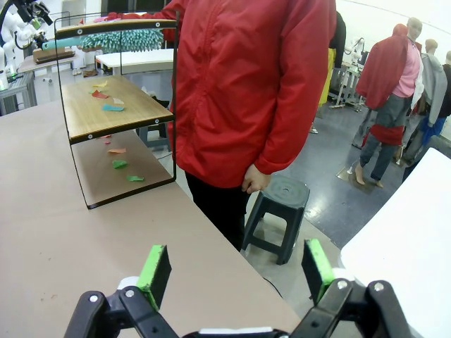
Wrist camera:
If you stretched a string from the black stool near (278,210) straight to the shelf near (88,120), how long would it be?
103.1 cm
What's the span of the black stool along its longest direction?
42.4 cm
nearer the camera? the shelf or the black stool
the shelf
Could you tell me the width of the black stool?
27.3 cm
